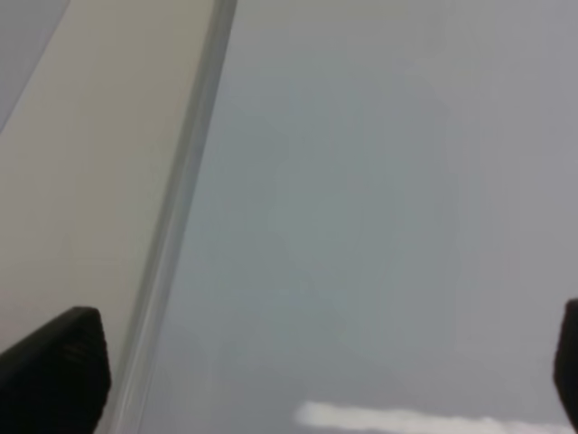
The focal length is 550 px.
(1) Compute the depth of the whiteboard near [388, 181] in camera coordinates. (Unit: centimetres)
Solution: 43.9 centimetres
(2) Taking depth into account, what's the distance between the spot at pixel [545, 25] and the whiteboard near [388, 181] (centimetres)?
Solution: 22.1 centimetres
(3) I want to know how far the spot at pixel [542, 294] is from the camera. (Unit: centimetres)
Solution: 38.9 centimetres
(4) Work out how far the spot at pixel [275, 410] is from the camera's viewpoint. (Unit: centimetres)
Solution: 36.5 centimetres
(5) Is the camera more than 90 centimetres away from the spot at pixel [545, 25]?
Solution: no
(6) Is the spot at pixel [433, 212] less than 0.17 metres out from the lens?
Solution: no
